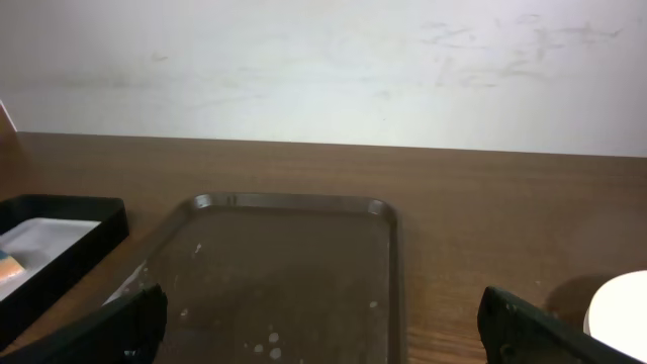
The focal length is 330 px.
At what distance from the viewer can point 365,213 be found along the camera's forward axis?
43.3 cm

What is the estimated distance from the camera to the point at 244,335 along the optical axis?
0.928 ft

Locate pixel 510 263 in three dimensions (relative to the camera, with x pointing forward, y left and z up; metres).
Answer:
(0.345, -0.200, -0.087)

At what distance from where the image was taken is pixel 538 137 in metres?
0.558

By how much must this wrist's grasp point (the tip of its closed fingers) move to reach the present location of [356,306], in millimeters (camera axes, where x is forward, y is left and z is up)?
(208, -33, -82)

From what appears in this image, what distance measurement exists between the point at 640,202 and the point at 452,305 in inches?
13.19

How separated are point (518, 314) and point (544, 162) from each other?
56.5 centimetres

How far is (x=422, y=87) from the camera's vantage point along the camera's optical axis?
56.9 cm

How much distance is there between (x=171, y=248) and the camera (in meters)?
0.395

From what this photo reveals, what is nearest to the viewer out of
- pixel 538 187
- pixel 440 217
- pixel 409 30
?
pixel 440 217

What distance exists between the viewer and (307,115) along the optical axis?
64.4cm

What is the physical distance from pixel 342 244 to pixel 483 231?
17.2cm

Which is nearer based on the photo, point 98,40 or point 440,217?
point 440,217

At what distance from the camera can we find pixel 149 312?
0.283ft

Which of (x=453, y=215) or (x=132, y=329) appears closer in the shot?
(x=132, y=329)

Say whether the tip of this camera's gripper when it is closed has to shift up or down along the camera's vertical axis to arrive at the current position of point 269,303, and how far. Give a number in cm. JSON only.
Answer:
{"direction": "down", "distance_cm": 8.2}

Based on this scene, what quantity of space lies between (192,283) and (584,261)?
0.411 metres

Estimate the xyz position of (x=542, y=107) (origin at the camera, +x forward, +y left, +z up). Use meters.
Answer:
(0.536, -0.366, 0.120)

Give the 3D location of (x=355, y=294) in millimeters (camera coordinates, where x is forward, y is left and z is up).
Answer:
(315, -34, -110)

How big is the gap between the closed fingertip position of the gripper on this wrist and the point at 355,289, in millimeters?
241

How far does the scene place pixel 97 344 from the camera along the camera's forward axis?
2.65 inches

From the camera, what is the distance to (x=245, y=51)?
2.016 feet

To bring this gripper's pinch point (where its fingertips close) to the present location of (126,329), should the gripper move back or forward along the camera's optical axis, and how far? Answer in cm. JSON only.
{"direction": "back", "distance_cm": 1.8}

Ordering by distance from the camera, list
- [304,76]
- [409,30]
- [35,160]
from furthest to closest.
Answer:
[35,160], [304,76], [409,30]

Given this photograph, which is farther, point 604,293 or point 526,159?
point 526,159

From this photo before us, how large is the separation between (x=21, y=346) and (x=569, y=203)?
624 millimetres

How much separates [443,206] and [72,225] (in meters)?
0.507
